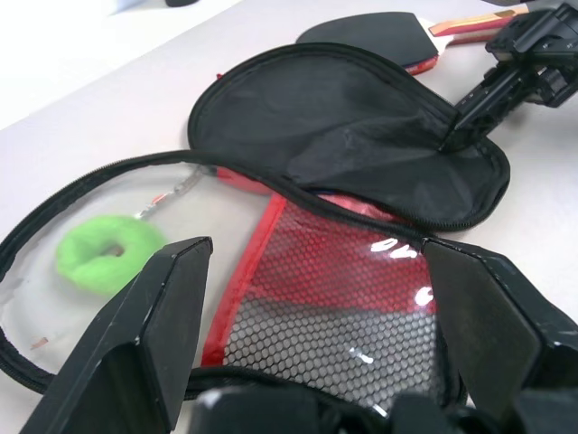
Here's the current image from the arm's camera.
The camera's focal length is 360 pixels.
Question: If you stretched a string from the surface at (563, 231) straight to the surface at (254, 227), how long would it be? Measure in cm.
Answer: About 19.1 cm

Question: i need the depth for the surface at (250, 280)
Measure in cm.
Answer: About 19.6 cm

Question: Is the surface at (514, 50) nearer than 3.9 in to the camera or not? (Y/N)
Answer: N

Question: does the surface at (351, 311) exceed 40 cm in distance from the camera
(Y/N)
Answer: N

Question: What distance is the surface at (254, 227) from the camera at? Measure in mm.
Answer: About 239 mm

